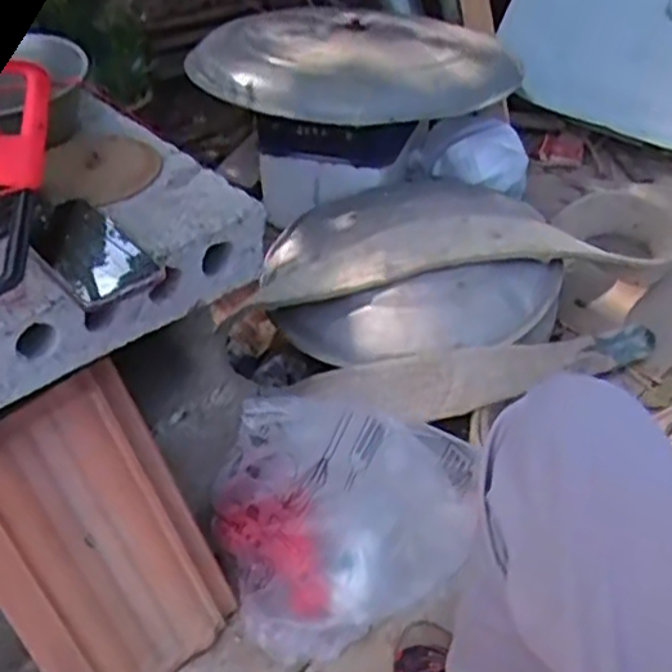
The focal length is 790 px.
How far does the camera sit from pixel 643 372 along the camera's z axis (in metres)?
1.135

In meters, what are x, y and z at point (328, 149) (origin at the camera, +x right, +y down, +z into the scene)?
(-0.013, -0.335, 1.424)

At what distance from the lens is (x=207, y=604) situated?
859 millimetres

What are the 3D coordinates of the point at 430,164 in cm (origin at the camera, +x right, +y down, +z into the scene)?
(18.2, -33.1, 152.3)

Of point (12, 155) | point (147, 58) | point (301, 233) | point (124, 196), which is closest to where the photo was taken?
point (12, 155)

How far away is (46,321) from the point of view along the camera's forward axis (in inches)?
26.43

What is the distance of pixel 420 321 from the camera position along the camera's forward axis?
1.075m

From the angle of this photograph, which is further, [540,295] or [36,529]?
[540,295]

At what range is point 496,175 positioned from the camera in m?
1.401

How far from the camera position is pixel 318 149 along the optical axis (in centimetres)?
143.2

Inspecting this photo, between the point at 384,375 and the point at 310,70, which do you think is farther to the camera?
the point at 310,70

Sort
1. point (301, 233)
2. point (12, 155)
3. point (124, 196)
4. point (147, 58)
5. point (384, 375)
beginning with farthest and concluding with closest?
point (147, 58) → point (301, 233) → point (384, 375) → point (124, 196) → point (12, 155)

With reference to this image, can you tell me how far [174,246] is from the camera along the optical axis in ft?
2.346

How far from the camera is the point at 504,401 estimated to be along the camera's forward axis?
3.391ft

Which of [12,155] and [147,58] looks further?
[147,58]

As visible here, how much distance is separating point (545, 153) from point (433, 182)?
1.420 ft

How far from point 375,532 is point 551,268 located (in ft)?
1.649

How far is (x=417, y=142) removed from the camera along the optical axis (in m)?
1.608

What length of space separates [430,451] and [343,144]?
738mm

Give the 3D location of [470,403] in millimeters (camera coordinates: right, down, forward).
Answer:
(181, 91, 1054)

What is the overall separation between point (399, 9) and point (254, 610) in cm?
167.2

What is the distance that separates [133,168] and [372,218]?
571mm

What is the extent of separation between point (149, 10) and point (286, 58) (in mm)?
862
